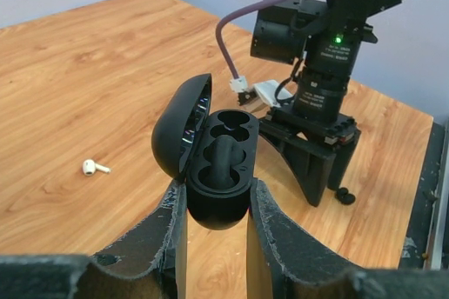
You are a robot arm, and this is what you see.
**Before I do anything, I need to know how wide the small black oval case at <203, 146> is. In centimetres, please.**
4 centimetres

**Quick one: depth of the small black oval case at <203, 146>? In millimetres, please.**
139 millimetres

